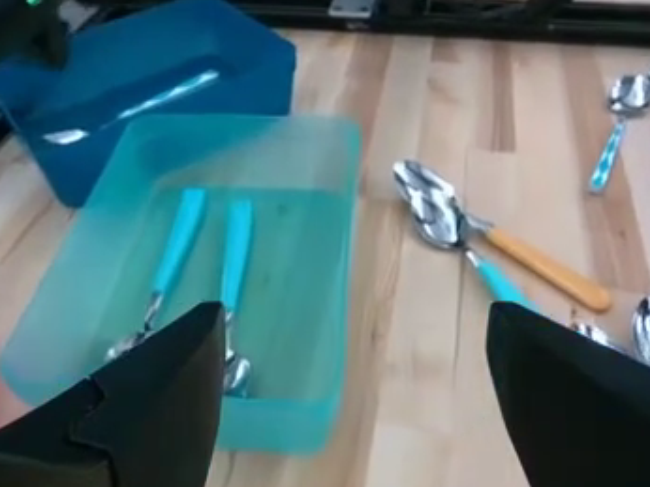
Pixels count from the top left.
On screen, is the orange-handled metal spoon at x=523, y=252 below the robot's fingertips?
No.
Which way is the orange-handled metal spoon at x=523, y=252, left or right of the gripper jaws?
right
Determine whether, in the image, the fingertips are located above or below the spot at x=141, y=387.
The fingertips appear above the spot at x=141, y=387 in the image.
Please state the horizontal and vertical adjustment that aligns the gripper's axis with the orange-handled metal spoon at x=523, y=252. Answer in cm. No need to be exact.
Go 15 centimeters right and 12 centimeters down.
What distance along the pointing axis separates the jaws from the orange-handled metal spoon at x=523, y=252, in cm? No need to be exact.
31 centimeters or so.
